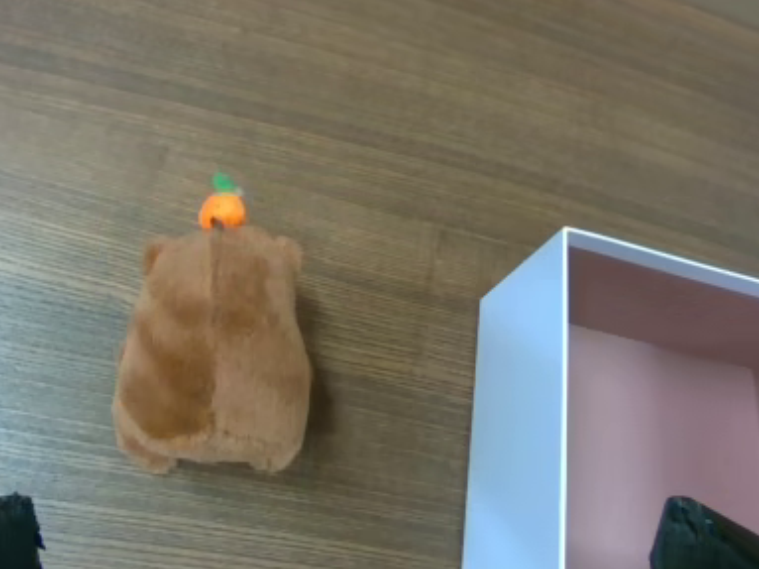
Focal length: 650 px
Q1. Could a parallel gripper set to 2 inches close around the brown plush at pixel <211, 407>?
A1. no

